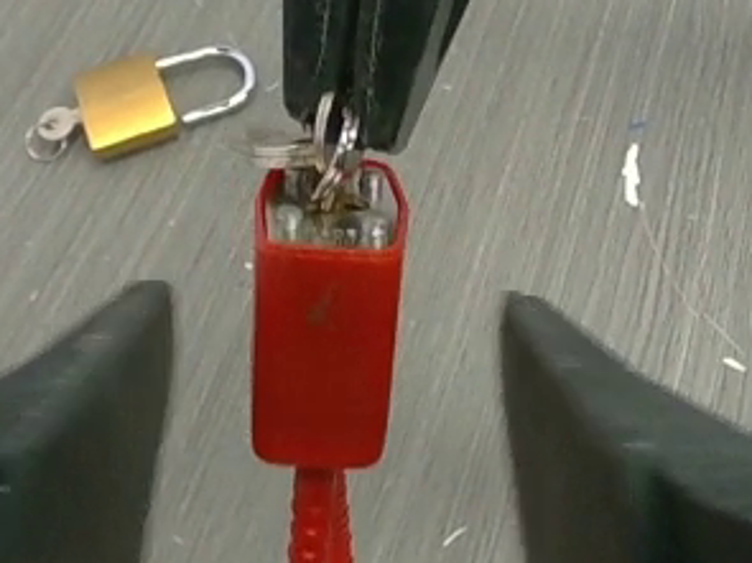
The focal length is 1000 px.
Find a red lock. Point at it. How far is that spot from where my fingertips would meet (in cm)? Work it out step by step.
Where the fingertips would meet: at (331, 307), depth: about 14.9 cm
Red lock: at (327, 266), depth: about 11.4 cm
Ahead = object depth - fingertip depth = 11.4 - 14.9 = -3.5 cm
Right of the fingertips: about 0.0 cm
Down from the fingertips: about -0.9 cm
Total distance = sqrt(ahead^2 + right^2 + down^2) = sqrt((-3.5)^2 + 0.0^2 + (-0.9)^2) = 3.6 cm
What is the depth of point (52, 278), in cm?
42.4
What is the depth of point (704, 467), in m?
0.081
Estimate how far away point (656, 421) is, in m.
0.093
